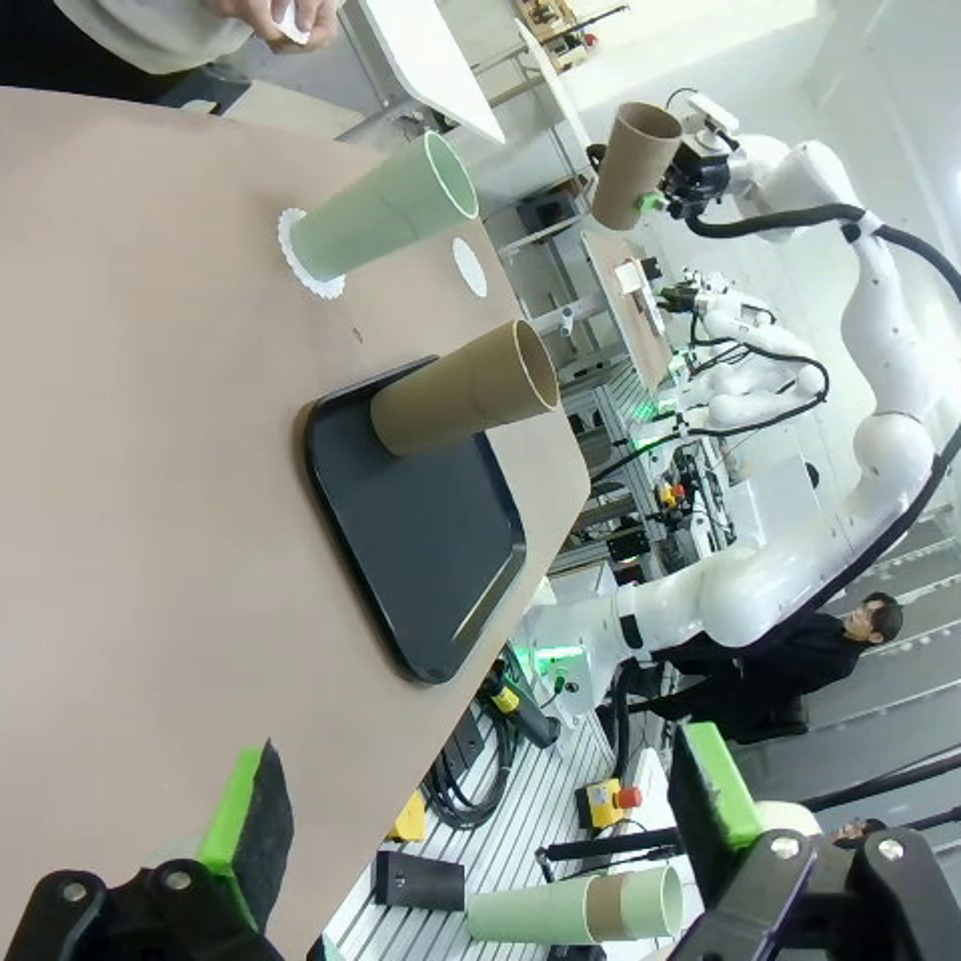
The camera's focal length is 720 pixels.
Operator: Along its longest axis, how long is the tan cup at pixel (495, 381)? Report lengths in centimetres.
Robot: ~17.0 centimetres
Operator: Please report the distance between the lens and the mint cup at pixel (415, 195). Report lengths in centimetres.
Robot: ~57.8 centimetres
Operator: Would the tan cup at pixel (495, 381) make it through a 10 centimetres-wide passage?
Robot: yes
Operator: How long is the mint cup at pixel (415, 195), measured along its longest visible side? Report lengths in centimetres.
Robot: ~17.5 centimetres
